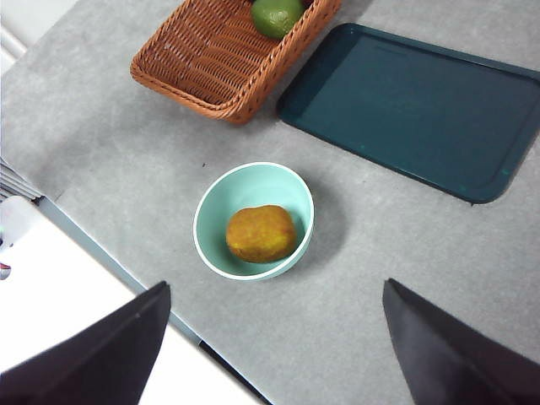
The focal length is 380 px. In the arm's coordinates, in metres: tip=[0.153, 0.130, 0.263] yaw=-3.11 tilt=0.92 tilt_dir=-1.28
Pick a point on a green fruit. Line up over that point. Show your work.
Green fruit: pixel (278, 13)
Spot straight below the gripper: (366, 369)
Gap right in the picture ≈ -0.055 m
Gap up in the picture ≈ 0.392 m
Picture right, in the arm's axes = (cos(yaw), sin(yaw)) = (cos(-3.11), sin(-3.11)) = (-1.000, -0.032)
Picture up, in the arm's axes = (-sin(yaw), cos(yaw)) = (0.032, -1.000)
Move = gap right * picture right + gap up * picture up = -0.055 * (-1.000, -0.032) + 0.392 * (0.032, -1.000) = (0.068, -0.390) m
Target = tip + move = (0.153, 0.130) + (0.068, -0.390) = (0.221, -0.260) m
Length of the move = sqrt(0.068^2 + (-0.390)^2) = 0.396 m
Lined up to begin with (within 0.02 m)? 0.396 >= 0.02, so no
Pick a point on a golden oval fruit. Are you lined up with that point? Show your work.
Golden oval fruit: pixel (260, 234)
Spot straight below the gripper: (366, 369)
Gap right in the picture ≈ -0.079 m
Gap up in the picture ≈ 0.114 m
Picture right, in the arm's axes = (cos(yaw), sin(yaw)) = (cos(-3.11), sin(-3.11)) = (-1.000, -0.032)
Picture up, in the arm's axes = (-sin(yaw), cos(yaw)) = (0.032, -1.000)
Move = gap right * picture right + gap up * picture up = -0.079 * (-1.000, -0.032) + 0.114 * (0.032, -1.000) = (0.083, -0.111) m
Target = tip + move = (0.153, 0.130) + (0.083, -0.111) = (0.236, 0.019) m
Length of the move = sqrt(0.083^2 + (-0.111)^2) = 0.139 m
Lined up (within 0.02 m)? 0.139 >= 0.02, so no
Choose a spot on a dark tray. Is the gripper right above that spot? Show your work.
Dark tray: pixel (413, 105)
Spot straight below the gripper: (366, 369)
Gap right in the picture ≈ 0.082 m
Gap up in the picture ≈ 0.264 m
Picture right, in the arm's axes = (cos(yaw), sin(yaw)) = (cos(-3.11), sin(-3.11)) = (-1.000, -0.032)
Picture up, in the arm's axes = (-sin(yaw), cos(yaw)) = (0.032, -1.000)
Move = gap right * picture right + gap up * picture up = 0.082 * (-1.000, -0.032) + 0.264 * (0.032, -1.000) = (-0.074, -0.267) m
Target = tip + move = (0.153, 0.130) + (-0.074, -0.267) = (0.079, -0.137) m
Length of the move = sqrt((-0.074)^2 + (-0.267)^2) = 0.277 m
Lined up (within 0.02 m)? 0.277 >= 0.02, so no
